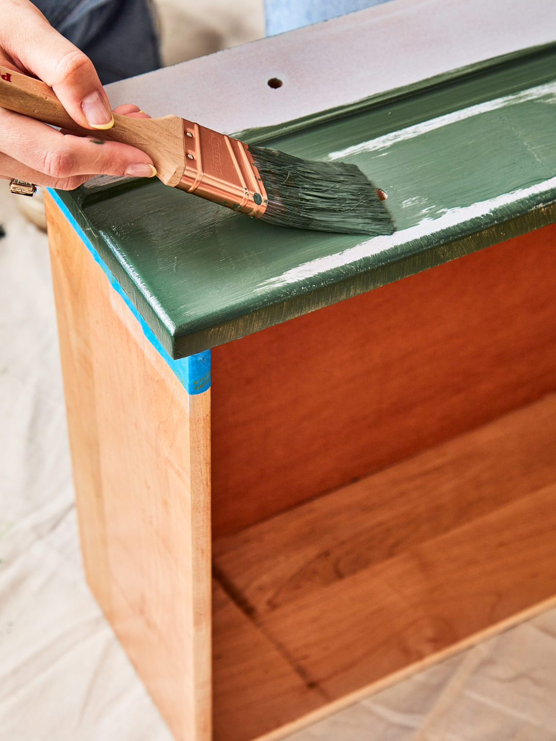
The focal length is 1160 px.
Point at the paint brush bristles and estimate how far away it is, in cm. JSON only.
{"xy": [319, 195], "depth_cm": 55.6}
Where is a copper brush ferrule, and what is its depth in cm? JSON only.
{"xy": [222, 170], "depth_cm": 52.0}
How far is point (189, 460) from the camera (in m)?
0.573
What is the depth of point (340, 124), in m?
0.623
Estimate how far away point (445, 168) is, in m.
0.589
